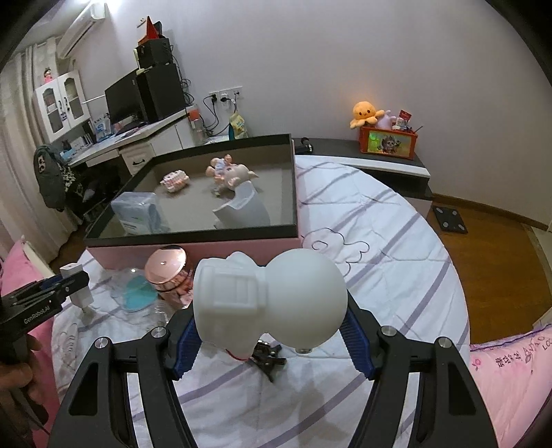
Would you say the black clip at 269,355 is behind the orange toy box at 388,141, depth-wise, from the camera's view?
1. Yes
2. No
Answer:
2.
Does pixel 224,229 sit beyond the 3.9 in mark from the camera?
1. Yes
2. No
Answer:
1.
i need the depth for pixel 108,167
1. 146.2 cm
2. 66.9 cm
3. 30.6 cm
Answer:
1.
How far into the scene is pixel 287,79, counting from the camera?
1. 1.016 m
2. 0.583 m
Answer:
1.
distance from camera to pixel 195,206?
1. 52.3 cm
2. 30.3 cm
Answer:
2.
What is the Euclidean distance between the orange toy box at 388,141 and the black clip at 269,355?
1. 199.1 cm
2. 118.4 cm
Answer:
2.
